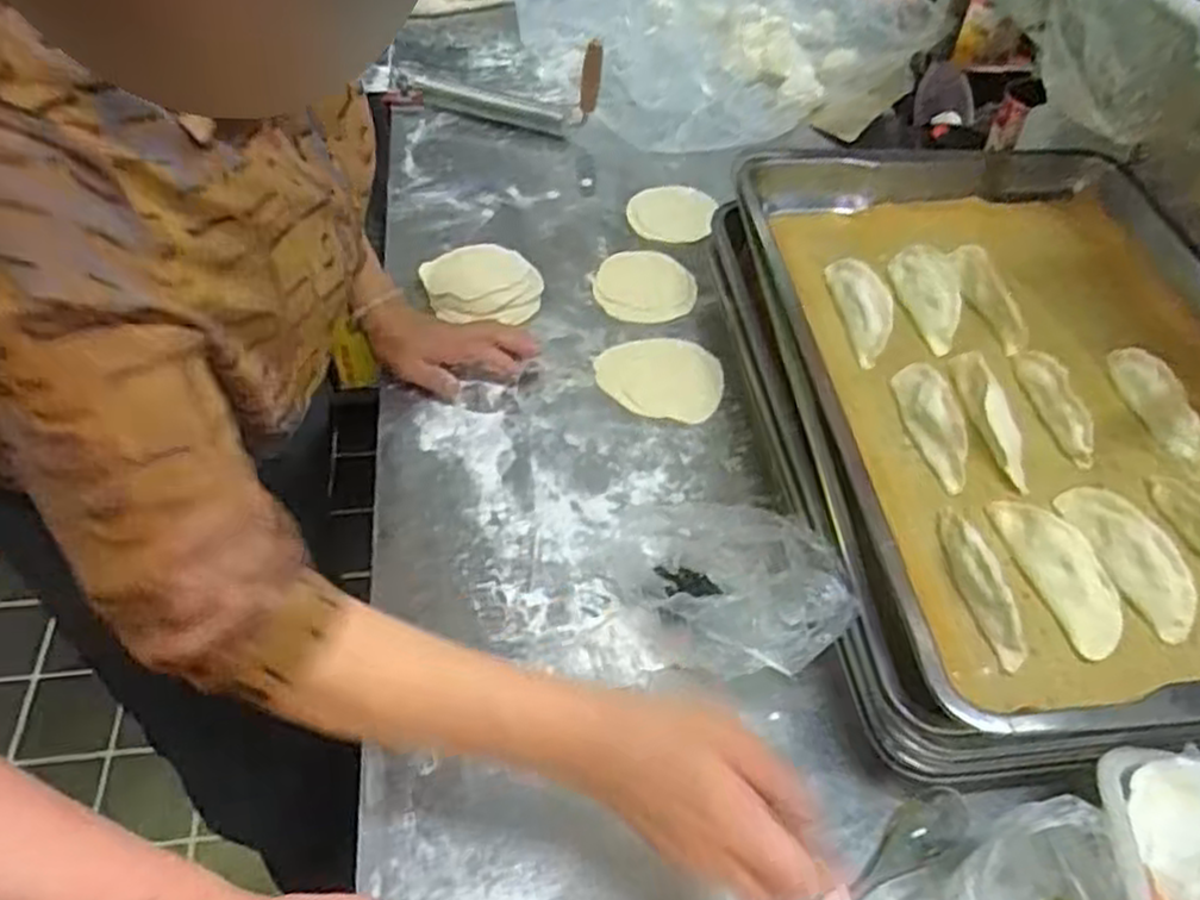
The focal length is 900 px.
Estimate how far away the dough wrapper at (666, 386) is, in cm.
88.0
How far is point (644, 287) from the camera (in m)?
0.96
